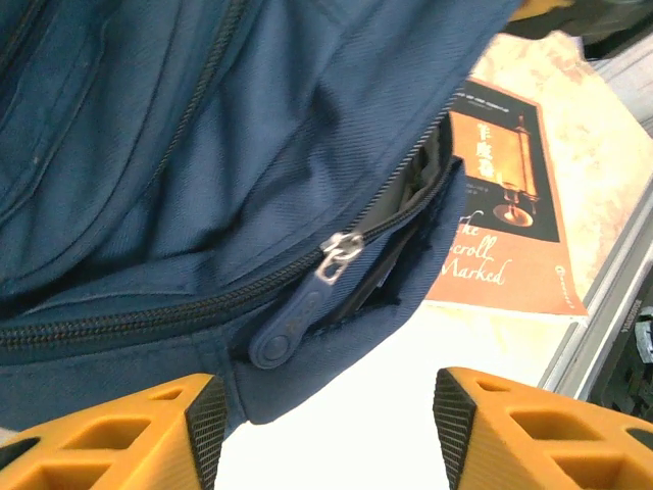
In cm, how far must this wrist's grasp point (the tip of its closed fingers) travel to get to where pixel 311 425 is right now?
15.2

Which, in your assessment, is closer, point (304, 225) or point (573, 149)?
point (304, 225)

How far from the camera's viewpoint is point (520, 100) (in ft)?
1.222

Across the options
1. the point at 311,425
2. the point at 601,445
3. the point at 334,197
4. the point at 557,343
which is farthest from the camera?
the point at 557,343

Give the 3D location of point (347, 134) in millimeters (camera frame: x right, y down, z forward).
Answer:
(7, -30, 111)

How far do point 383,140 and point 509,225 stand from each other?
245 millimetres

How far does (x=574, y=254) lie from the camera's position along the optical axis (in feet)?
1.178

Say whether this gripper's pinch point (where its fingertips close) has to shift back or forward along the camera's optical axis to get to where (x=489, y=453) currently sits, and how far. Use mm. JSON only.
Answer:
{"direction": "back", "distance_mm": 29}

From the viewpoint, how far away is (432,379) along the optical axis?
267 mm

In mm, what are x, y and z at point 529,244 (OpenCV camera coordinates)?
(164, 2, 314)

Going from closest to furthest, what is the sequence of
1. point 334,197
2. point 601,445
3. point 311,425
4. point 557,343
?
point 601,445, point 334,197, point 311,425, point 557,343

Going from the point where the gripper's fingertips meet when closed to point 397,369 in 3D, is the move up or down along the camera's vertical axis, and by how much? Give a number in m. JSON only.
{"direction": "down", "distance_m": 0.048}

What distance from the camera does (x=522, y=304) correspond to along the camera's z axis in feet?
0.946

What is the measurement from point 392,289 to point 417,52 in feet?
0.309

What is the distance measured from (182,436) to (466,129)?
328 mm

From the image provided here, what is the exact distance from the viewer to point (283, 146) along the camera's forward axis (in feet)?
0.401

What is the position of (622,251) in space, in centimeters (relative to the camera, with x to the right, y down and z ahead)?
(29.8, 0.9, 39.0)

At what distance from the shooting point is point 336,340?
0.488 ft

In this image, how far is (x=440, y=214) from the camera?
0.180m

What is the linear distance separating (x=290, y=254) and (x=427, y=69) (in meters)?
0.065

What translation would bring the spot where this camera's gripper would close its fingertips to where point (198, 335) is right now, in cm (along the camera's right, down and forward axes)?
(-3.9, -0.6, 2.9)

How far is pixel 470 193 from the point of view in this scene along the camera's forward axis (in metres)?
0.314

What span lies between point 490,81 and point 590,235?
178 millimetres

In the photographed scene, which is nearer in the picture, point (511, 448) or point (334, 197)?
point (511, 448)

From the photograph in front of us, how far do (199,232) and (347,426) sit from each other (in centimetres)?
16.6

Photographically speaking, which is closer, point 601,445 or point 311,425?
point 601,445

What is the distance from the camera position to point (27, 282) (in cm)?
12.0
